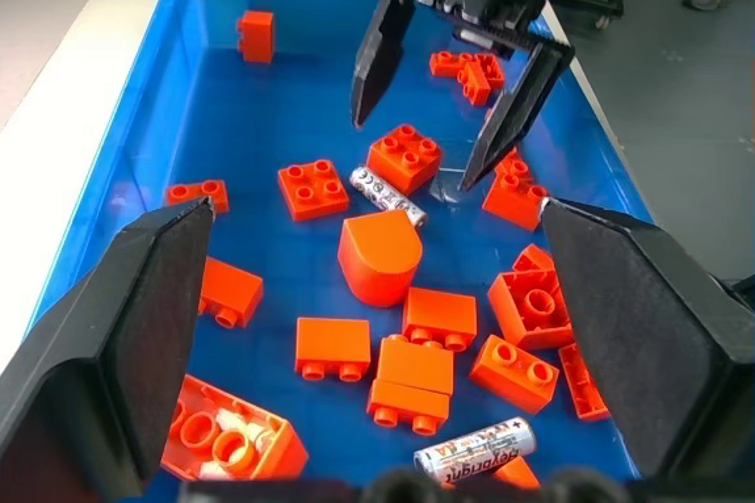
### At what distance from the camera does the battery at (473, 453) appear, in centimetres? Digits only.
18.2

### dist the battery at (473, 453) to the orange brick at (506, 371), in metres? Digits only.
0.034

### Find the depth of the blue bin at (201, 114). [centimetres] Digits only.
30.5

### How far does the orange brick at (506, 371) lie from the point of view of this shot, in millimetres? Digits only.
200

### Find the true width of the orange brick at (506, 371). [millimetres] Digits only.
20

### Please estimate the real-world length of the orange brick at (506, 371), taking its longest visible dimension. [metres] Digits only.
0.030

